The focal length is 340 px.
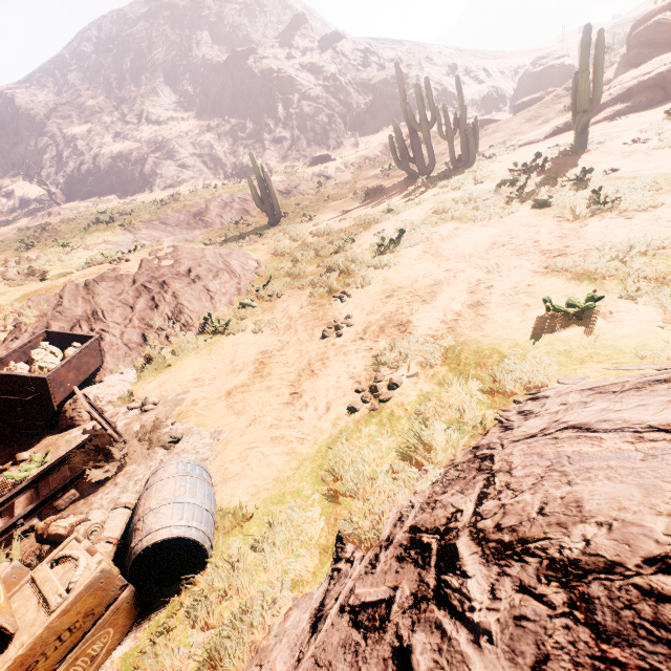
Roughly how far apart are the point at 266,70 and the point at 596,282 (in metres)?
61.9

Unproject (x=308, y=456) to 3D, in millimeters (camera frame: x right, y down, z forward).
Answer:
(-300, 1358, 3764)

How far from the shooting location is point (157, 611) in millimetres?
2652

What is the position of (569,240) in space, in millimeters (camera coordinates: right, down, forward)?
(4480, -1814, 6414)

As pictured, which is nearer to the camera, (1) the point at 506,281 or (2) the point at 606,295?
(2) the point at 606,295

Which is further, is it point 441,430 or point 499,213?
point 499,213

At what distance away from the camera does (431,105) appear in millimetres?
17281

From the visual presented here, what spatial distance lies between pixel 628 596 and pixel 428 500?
4.81ft

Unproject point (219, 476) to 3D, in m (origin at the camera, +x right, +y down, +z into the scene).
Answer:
(-1.34, 1.63, 3.87)

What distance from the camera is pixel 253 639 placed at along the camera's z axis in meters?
1.94

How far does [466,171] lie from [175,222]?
18.8 metres

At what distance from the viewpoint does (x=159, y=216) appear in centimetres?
2347

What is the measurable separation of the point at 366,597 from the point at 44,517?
4.51m

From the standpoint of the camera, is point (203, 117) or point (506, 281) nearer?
point (506, 281)

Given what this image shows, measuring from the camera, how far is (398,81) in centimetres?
1773

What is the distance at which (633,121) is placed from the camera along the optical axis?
1302cm

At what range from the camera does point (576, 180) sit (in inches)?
357

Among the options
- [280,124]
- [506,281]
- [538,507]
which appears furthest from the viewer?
[280,124]

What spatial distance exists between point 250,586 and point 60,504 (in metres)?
3.03

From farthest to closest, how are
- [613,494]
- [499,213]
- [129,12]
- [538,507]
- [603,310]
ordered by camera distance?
[129,12], [499,213], [603,310], [538,507], [613,494]

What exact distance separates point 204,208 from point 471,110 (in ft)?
116

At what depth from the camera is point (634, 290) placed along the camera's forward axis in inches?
177

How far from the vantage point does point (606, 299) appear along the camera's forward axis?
4520 millimetres
